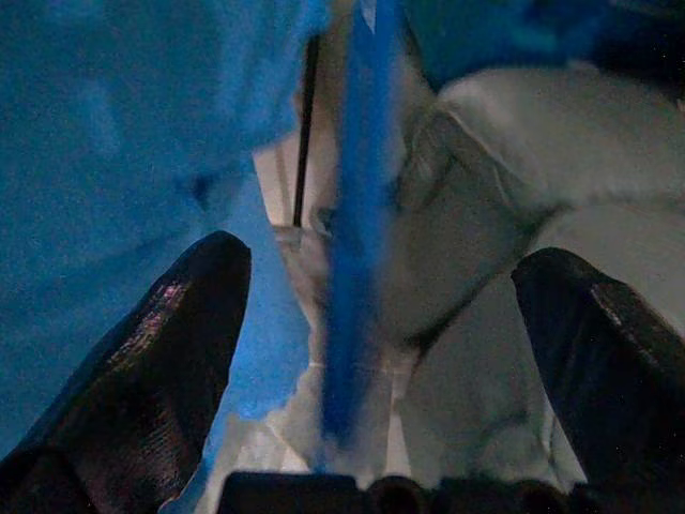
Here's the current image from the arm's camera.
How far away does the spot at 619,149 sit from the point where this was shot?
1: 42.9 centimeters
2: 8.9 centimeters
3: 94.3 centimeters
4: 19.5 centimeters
1
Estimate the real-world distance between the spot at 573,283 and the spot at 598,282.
0.4 centimeters
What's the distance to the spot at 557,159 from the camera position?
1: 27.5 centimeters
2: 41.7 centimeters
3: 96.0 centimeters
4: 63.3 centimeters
2
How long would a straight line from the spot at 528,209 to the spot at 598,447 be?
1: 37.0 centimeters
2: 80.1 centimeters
1
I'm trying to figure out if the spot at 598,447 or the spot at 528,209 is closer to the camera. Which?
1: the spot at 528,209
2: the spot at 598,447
2
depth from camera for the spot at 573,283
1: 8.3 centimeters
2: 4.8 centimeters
1
